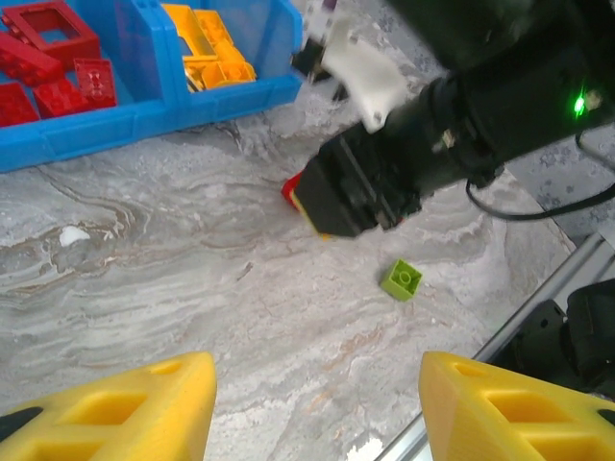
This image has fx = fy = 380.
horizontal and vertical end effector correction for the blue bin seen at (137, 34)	0.160 metres to the left, 0.087 metres up.
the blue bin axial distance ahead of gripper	0.304 metres.
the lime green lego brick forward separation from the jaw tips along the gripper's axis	0.259 metres.
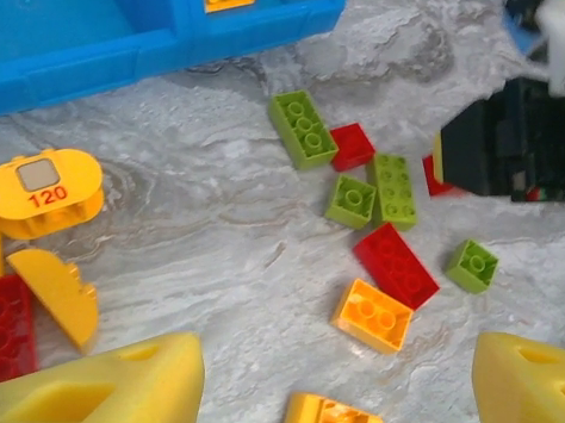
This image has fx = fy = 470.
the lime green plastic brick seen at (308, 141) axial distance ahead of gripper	0.293 metres.
